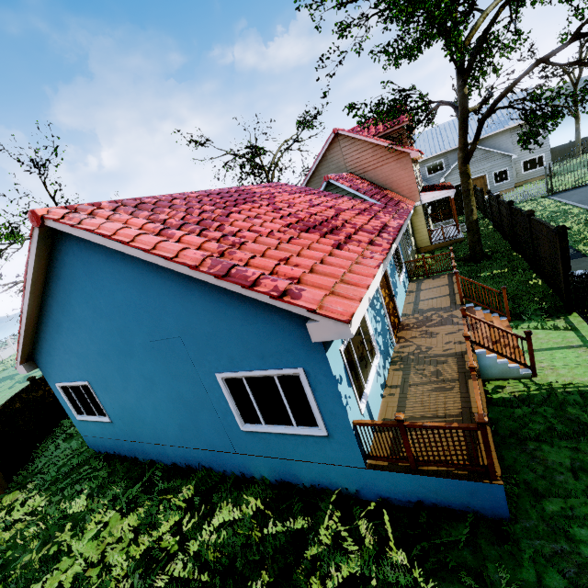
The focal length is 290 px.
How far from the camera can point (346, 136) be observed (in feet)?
64.1

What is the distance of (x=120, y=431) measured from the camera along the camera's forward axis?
8.66 metres

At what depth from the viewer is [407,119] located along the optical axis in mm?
18109

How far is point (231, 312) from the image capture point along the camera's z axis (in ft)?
16.7

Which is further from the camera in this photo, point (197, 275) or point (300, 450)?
point (300, 450)

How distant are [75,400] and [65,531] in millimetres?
3412

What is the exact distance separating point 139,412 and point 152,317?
3.37m

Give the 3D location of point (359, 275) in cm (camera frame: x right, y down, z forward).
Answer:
(120, -35, 539)

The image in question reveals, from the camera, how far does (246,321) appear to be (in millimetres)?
5016

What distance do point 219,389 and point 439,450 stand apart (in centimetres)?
420

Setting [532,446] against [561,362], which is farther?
[561,362]

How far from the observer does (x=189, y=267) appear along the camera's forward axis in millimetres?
4676

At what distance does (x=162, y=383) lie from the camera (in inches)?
268

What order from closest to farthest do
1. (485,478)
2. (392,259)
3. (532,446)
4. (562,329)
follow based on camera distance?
1. (485,478)
2. (532,446)
3. (562,329)
4. (392,259)

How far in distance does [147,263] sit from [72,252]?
2.23 metres

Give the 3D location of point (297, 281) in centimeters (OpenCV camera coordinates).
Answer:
(5, -20, 471)

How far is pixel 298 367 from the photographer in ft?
16.2

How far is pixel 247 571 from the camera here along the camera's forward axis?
4.90 m

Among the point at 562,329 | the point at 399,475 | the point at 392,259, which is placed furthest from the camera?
the point at 392,259

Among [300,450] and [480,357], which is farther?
[480,357]

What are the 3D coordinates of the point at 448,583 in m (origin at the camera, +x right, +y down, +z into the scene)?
(2.09, 3.91, 3.97)

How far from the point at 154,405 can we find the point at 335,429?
15.6ft

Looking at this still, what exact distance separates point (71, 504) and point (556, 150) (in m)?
58.6
